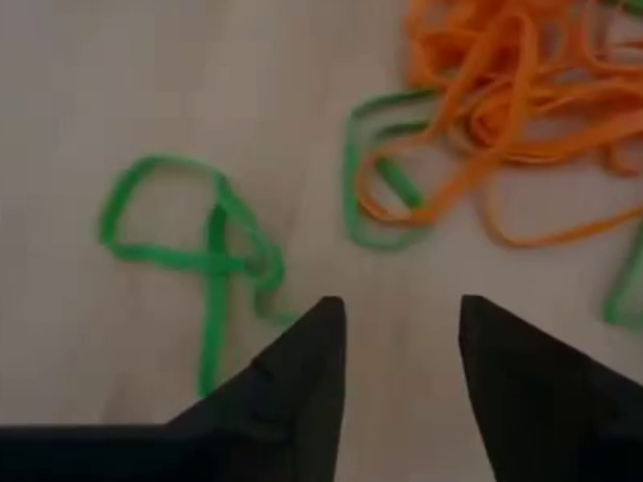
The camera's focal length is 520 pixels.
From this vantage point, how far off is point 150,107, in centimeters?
18.1

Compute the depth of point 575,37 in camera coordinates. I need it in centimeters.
15.9

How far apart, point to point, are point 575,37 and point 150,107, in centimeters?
14.4

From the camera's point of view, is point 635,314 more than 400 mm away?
No.

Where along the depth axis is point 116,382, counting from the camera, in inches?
6.6

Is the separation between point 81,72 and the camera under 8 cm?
No.

